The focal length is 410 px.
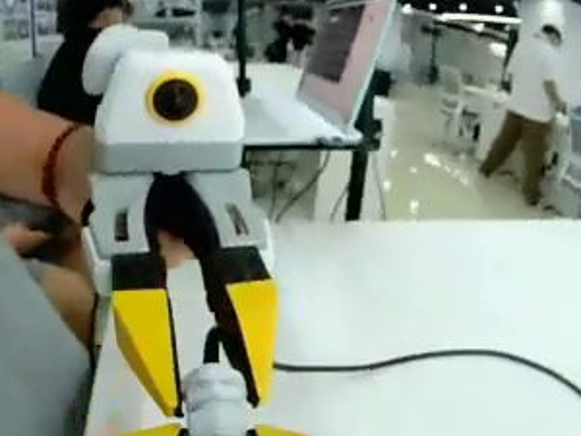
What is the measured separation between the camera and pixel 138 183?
19.7 centimetres

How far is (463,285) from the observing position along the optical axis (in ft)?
1.79

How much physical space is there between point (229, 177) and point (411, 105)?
5708 millimetres

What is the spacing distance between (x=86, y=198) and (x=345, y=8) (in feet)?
2.17

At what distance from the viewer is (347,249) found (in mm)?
606

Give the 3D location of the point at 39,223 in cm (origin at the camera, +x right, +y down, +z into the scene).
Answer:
(-59.3, 1.1, 84.9)

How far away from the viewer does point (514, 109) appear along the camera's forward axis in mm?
3187

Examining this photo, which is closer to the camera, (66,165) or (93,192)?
(93,192)

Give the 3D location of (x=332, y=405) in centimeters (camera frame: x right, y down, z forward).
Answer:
(4.3, 16.6, 34.1)

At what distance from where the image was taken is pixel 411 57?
5.67 meters

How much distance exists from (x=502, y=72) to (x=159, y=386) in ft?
19.83

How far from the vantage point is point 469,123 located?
415.9 centimetres

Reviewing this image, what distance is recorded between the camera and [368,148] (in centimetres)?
76.8

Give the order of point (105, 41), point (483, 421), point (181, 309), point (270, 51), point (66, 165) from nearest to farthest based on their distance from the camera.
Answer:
point (105, 41) → point (66, 165) → point (483, 421) → point (181, 309) → point (270, 51)

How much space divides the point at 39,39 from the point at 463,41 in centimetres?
540.6

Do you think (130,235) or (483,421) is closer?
(130,235)

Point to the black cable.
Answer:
(458, 353)

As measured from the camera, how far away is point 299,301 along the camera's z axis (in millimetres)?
480
